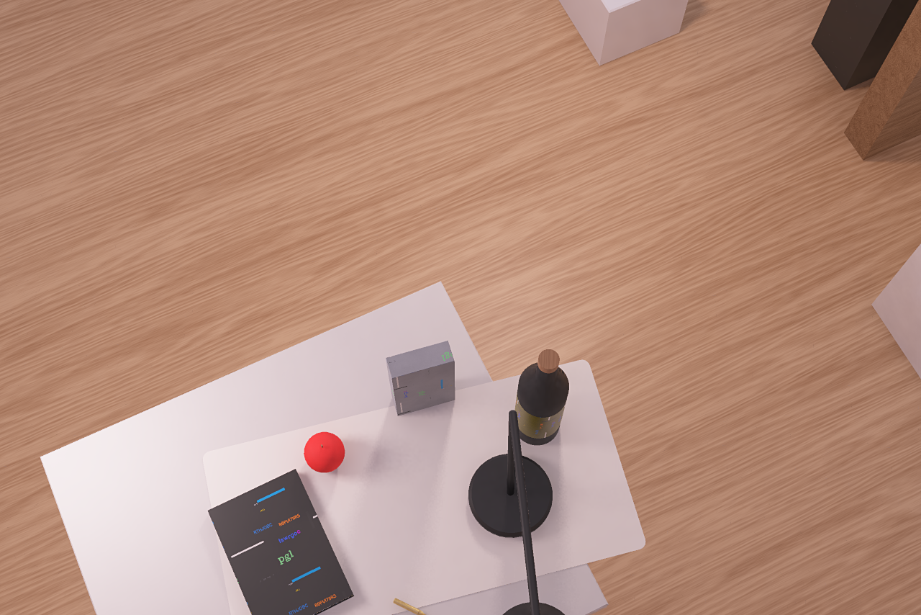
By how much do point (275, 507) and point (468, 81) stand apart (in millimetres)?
1566

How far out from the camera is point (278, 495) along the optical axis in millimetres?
1905

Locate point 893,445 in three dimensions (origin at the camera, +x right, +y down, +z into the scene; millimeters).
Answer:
(991, 315, 2761)

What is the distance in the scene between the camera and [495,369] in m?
2.83

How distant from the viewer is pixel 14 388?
281.4 centimetres

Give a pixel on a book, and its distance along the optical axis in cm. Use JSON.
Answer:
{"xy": [280, 550], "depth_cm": 187.2}

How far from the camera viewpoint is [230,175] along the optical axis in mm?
3031

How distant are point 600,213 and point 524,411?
4.123ft

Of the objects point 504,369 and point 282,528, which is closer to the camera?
point 282,528

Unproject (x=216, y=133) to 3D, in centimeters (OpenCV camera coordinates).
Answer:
(-62.1, -44.3, 307.7)

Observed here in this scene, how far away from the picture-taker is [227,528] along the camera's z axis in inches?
74.22

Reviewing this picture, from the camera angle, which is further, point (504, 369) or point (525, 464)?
point (504, 369)

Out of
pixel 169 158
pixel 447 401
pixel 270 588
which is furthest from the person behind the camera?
pixel 169 158

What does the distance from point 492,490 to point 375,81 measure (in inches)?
60.55

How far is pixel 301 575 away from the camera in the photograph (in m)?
1.86

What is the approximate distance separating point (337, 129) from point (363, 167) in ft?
0.43

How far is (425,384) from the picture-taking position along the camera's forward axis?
73.47 inches

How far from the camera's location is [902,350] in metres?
2.84
